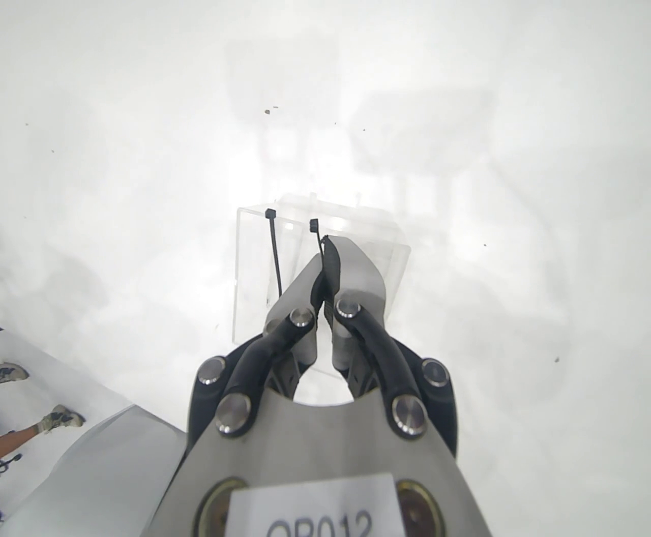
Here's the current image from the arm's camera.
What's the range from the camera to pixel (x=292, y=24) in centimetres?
11.9 cm
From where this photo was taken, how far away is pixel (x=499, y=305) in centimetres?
14.6 cm
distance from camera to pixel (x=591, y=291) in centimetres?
13.1 cm
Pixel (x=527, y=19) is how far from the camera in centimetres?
9.8 cm
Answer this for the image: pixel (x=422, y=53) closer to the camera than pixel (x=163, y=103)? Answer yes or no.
yes
